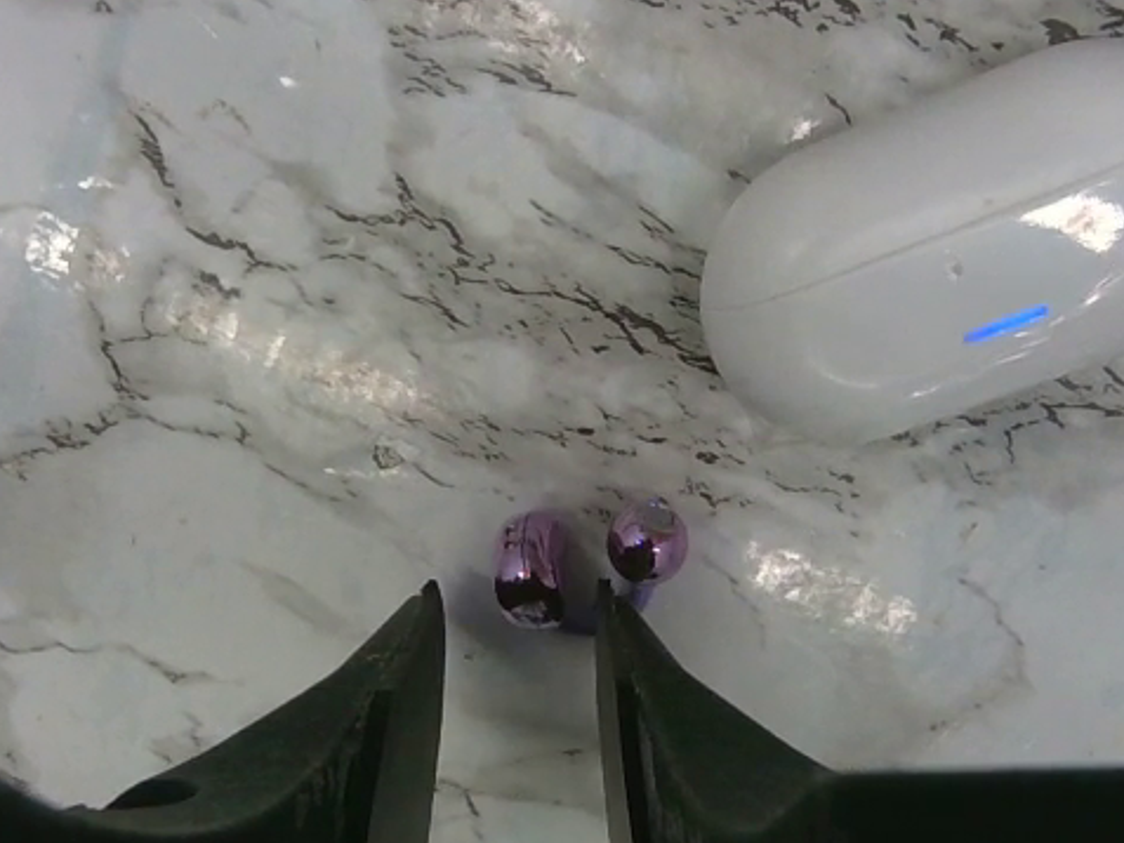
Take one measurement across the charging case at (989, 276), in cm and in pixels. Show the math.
Real size: about 3.7 cm
Opposite edges: (929, 100), (1027, 385)
Size in the image = sqrt((1027 - 929)^2 + (385 - 100)^2) = 301 px
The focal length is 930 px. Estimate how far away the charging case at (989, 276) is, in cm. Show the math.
Distance from the camera = focal length * real size / size in the image = 930 * 3.7 / 301 = 11.4 cm
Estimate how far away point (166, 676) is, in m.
0.169
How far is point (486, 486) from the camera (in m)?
0.151
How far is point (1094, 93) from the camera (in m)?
0.105
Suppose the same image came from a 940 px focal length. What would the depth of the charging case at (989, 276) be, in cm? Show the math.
Distance from the camera = focal length * real size / size in the image = 940 * 3.7 / 301 = 11.6 cm
